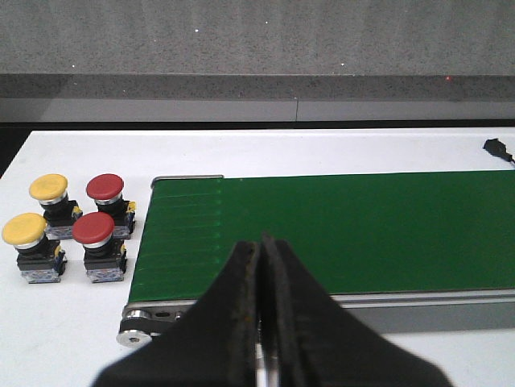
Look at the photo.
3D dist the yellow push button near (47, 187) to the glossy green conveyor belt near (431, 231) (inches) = 15.5
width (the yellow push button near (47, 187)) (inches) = 1.4
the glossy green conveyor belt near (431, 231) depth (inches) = 15.2
